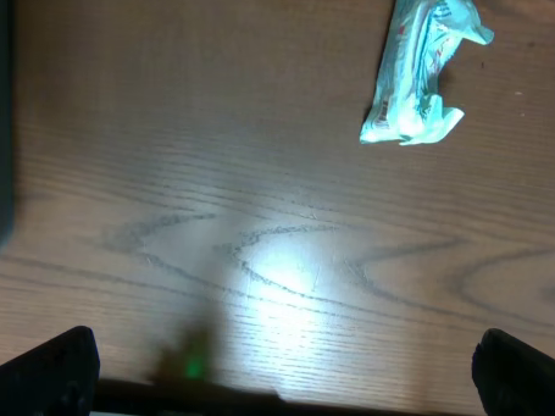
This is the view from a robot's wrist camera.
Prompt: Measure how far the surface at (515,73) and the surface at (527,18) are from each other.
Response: roughly 3.9 cm

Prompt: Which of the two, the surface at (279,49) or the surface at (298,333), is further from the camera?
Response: The surface at (298,333) sits farther back.

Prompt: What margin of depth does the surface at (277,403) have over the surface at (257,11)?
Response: 12.0 cm behind.

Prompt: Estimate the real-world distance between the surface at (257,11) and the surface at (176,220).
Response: Approximately 17.8 cm.

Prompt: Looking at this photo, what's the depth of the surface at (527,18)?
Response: About 28.8 cm.

